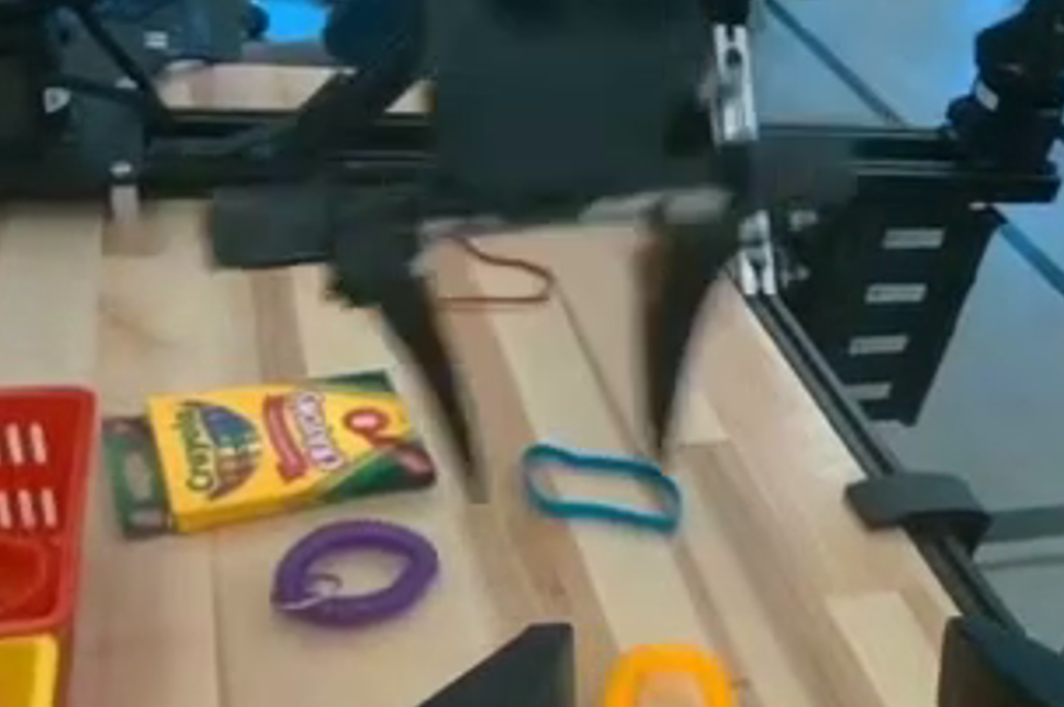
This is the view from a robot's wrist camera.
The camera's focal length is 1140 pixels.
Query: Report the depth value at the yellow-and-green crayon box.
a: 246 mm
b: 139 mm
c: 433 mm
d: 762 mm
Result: c
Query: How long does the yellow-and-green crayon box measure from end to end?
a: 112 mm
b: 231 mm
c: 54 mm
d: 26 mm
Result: a
